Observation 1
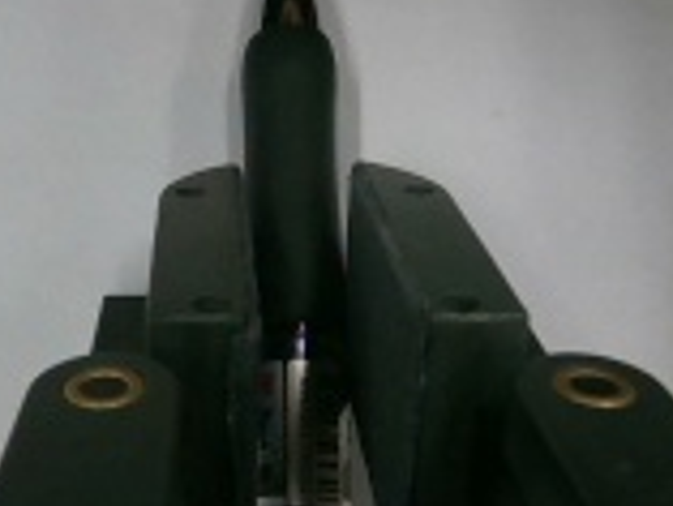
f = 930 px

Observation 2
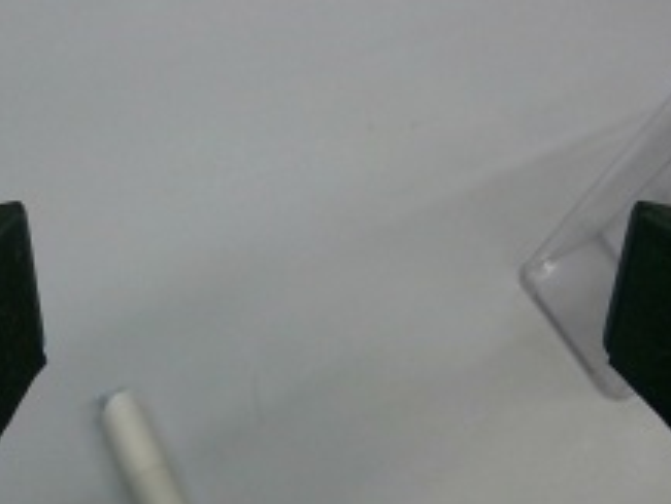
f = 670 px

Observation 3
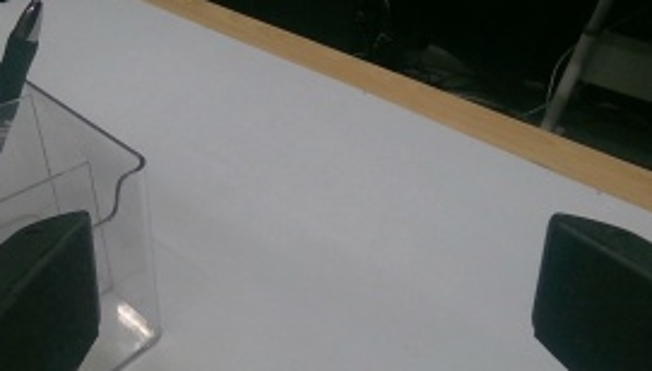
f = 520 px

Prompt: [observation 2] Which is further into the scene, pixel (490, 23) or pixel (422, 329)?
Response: Pixel (490, 23)

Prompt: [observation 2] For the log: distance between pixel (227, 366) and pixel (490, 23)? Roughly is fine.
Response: 9 in

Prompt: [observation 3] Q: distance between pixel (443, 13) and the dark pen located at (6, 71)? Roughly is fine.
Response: 85 in

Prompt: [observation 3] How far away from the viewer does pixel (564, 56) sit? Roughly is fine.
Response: 74 in

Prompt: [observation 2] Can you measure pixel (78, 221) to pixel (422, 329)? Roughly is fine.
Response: 5 in

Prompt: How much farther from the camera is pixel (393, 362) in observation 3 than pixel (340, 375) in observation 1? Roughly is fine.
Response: 6 in

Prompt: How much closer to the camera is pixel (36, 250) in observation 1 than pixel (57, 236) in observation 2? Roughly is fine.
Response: 5 in

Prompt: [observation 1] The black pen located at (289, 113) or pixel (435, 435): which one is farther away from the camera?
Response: The black pen located at (289, 113)

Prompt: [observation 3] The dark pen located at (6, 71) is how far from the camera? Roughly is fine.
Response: 8 in

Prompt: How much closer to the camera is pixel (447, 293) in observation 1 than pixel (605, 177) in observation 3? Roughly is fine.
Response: 14 in

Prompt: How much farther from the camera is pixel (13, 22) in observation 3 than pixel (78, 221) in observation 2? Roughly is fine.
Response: 10 in

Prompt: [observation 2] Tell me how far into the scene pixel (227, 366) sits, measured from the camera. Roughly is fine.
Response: 9 in

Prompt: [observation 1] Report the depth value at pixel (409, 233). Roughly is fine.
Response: 4 in

